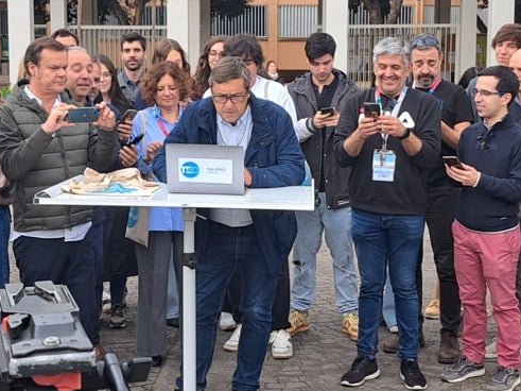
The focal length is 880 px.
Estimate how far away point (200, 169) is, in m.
3.87
